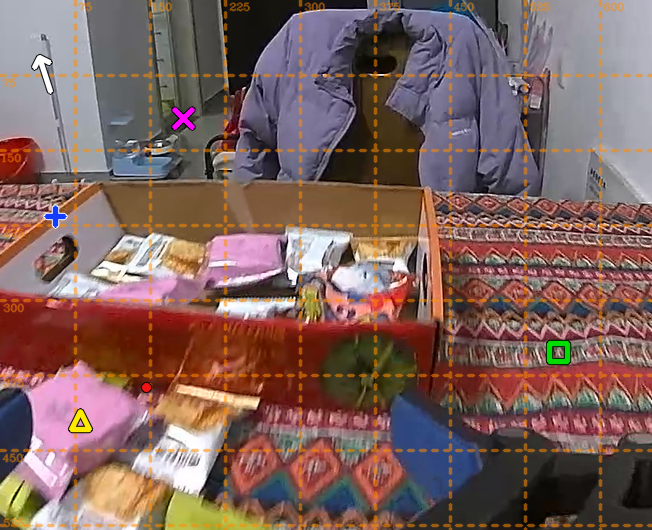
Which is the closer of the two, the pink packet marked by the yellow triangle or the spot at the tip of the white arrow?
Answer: the pink packet marked by the yellow triangle
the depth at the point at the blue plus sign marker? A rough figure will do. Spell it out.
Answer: four hundred ninety-two millimetres
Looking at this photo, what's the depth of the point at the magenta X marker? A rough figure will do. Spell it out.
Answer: four thousand one hundred twenty millimetres
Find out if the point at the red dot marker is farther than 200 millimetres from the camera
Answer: yes
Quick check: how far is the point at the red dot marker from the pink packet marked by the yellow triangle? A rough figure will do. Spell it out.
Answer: eighty-five millimetres
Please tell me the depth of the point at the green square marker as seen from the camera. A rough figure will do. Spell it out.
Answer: four hundred twenty-three millimetres
